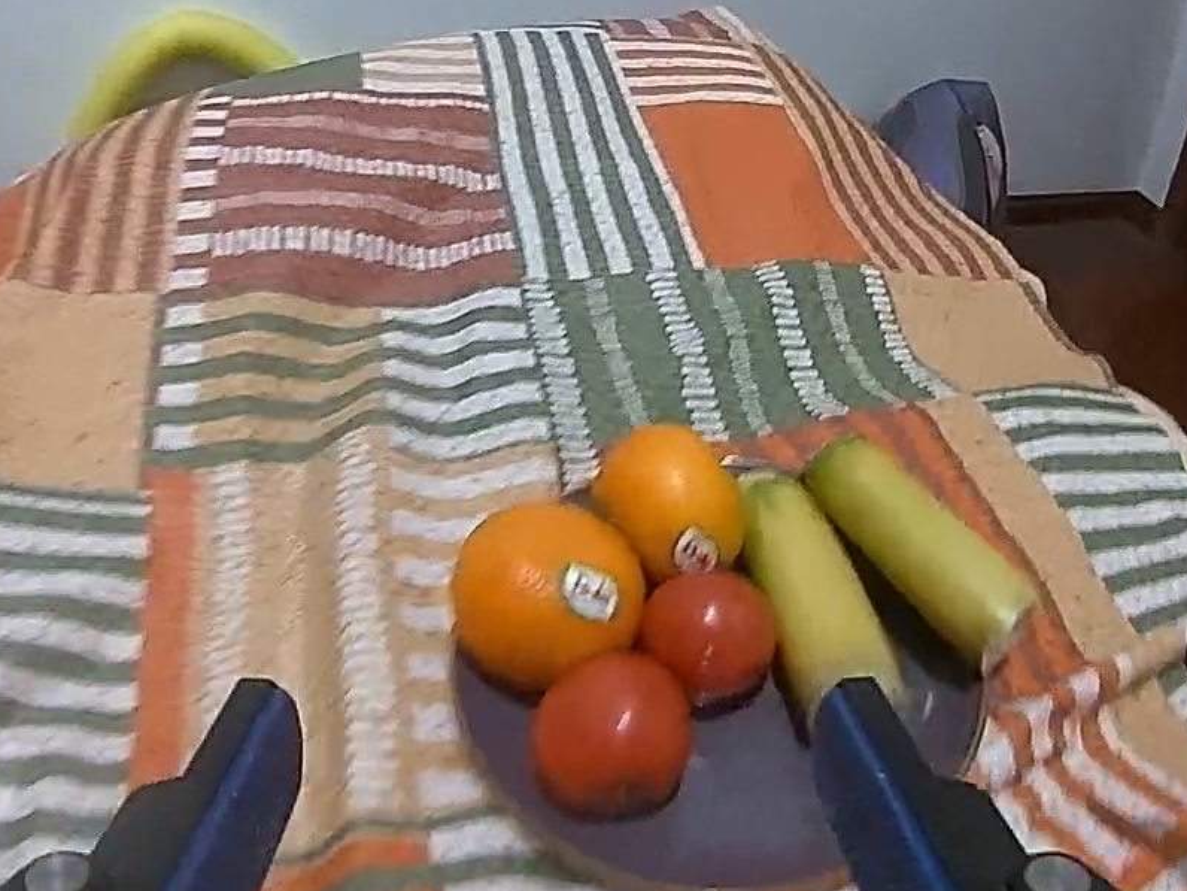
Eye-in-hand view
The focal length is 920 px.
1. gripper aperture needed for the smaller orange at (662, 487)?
Looks like 5.9 centimetres.
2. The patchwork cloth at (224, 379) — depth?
It's roughly 41.9 centimetres from the lens.
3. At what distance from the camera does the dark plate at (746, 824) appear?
About 27.6 centimetres from the camera.
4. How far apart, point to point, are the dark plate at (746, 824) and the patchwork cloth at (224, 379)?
Around 30.7 centimetres, point to point.
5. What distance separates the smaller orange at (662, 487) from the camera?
Close to 32.2 centimetres.
